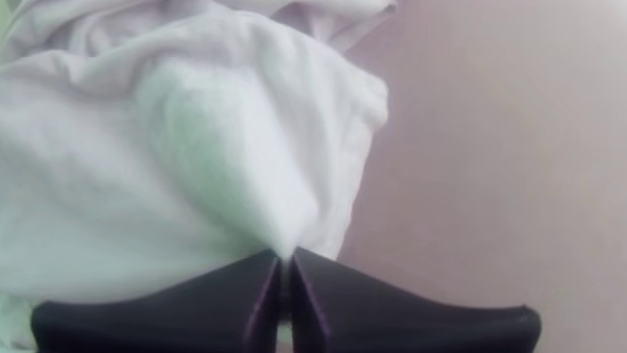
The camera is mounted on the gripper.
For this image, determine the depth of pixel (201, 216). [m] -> 0.115
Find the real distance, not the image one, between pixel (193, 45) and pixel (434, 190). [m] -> 0.127
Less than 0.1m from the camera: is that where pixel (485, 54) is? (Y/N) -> N
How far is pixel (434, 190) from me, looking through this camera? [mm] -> 170
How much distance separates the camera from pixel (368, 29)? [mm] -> 182
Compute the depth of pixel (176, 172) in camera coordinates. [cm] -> 11.5
